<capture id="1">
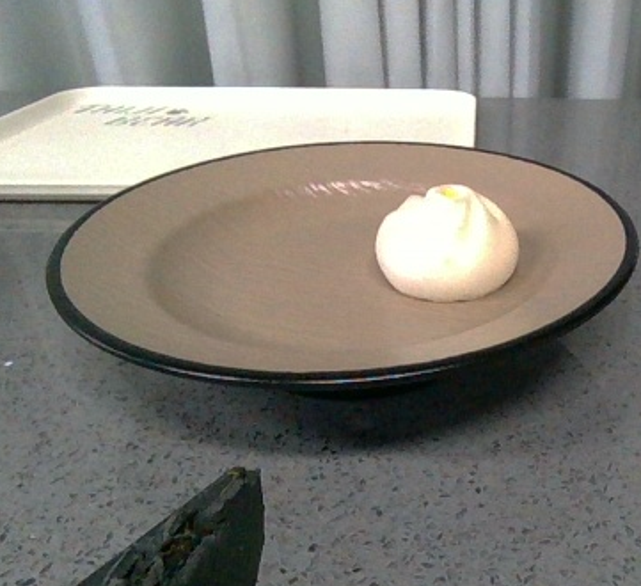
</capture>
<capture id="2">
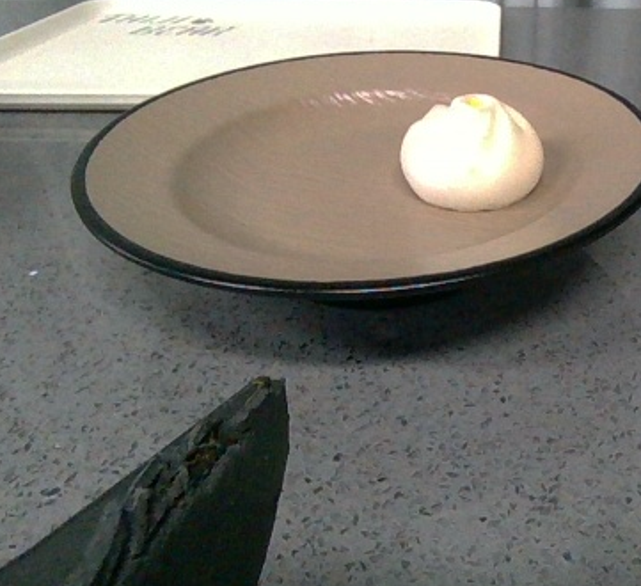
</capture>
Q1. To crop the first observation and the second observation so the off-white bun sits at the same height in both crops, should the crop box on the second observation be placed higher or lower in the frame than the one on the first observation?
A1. higher

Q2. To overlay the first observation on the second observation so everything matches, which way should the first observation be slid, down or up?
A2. up

